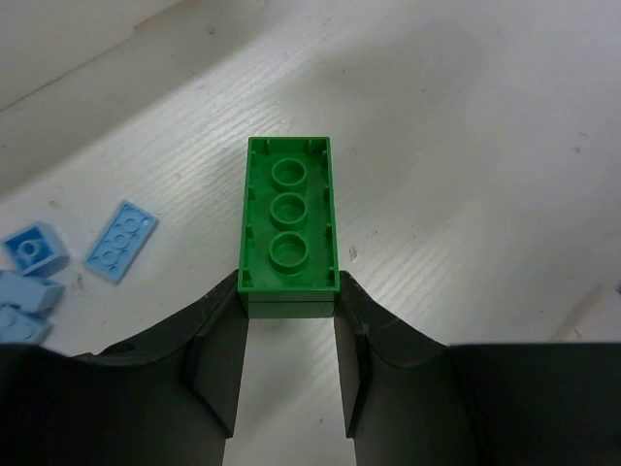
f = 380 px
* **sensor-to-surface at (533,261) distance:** 20.5 centimeters
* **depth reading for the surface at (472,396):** 3.4 centimeters
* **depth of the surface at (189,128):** 17.1 centimeters
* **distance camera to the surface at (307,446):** 17.0 centimeters
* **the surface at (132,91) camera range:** 16.7 centimeters
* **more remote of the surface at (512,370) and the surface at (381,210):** the surface at (381,210)
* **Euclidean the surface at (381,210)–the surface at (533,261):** 9.1 centimeters
